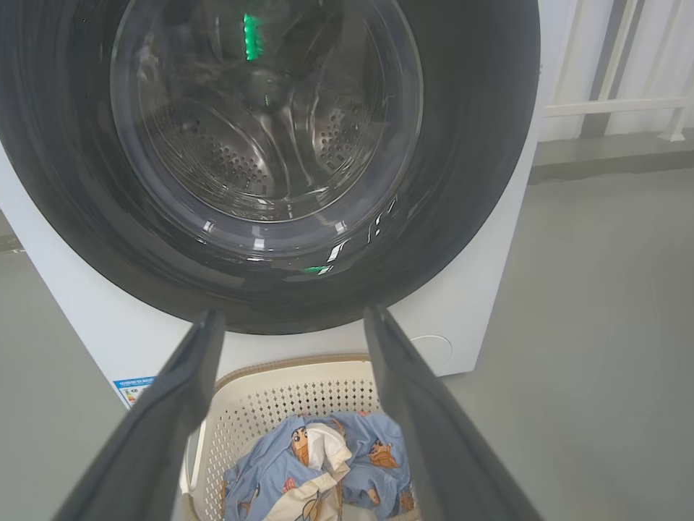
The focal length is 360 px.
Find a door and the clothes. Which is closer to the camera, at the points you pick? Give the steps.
Door: pixel (463, 181), depth ~ 35.9 cm
Clothes: pixel (380, 441), depth ~ 47.1 cm
Comparison: 35.9 < 47.1
Closer: door
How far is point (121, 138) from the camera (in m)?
0.34
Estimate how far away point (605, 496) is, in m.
0.44
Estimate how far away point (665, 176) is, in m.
1.18
